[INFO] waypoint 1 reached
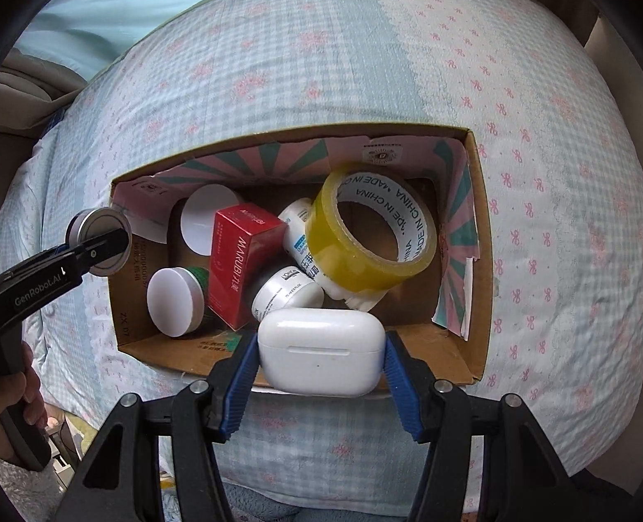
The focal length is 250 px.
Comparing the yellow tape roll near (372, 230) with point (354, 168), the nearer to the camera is point (354, 168).
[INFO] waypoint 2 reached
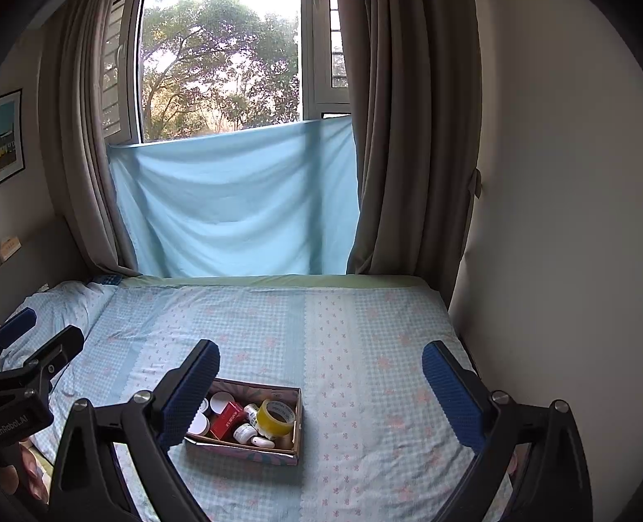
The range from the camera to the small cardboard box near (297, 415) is 48 centimeters.
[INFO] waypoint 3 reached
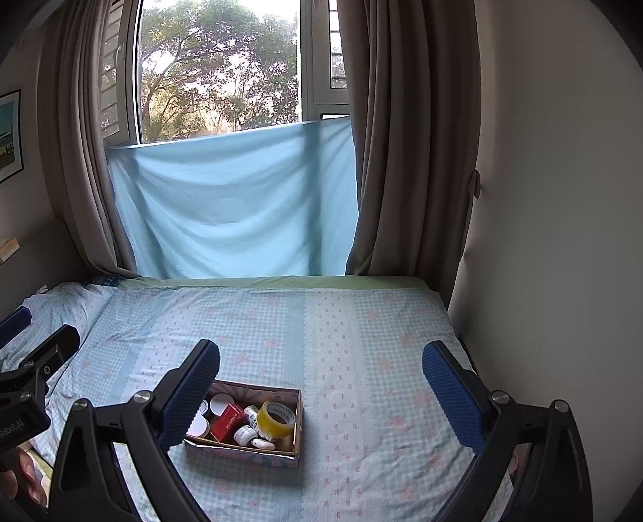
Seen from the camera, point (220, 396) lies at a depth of 55 centimeters.
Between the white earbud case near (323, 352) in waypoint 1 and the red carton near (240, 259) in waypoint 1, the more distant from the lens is the red carton.
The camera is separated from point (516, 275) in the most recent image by 62 centimeters.
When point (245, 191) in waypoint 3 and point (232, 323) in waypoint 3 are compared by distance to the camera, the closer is point (232, 323) in waypoint 3.
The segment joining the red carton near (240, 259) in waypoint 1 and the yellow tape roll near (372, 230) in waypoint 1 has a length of 12 centimeters.
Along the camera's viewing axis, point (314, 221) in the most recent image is 115 centimeters out.
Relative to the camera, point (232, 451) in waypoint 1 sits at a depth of 25 centimeters.
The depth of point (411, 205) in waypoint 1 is 19 centimeters.
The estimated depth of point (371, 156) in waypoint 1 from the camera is 17 centimeters.
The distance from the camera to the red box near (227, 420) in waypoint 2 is 48 centimeters.
